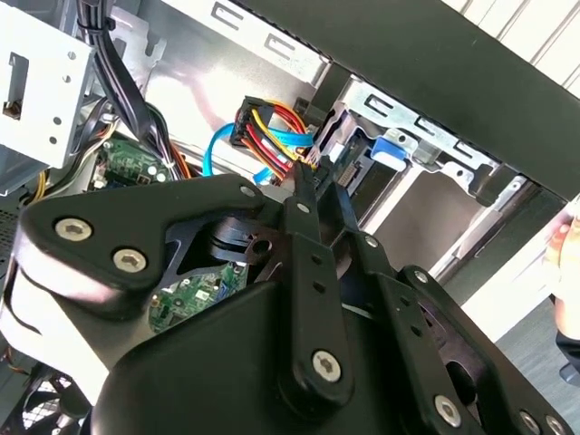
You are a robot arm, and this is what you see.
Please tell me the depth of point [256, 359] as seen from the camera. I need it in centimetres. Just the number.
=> 6.8
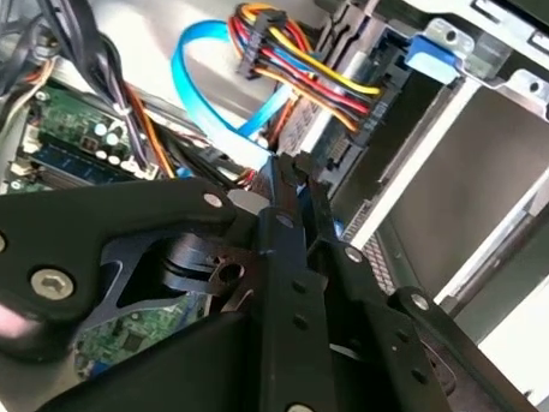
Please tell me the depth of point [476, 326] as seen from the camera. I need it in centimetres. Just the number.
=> 19.7
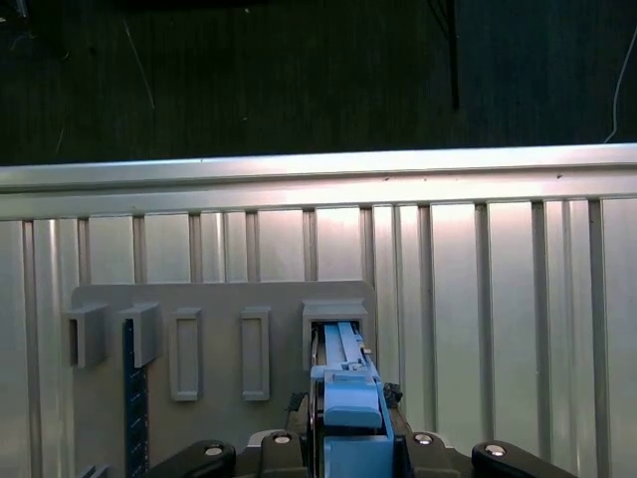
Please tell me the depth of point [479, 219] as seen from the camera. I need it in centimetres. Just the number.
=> 27.5
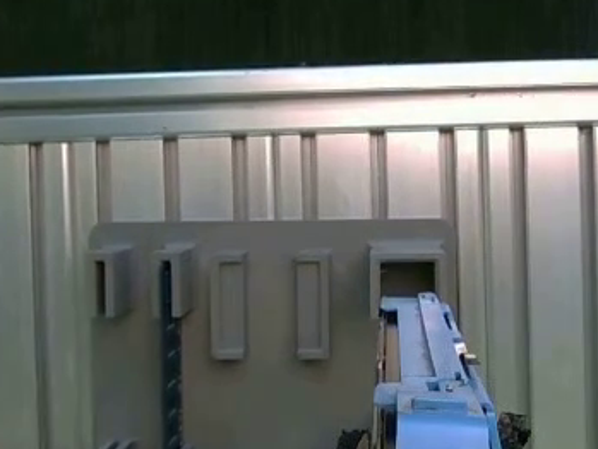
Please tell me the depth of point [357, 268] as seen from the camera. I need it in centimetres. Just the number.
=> 37.8
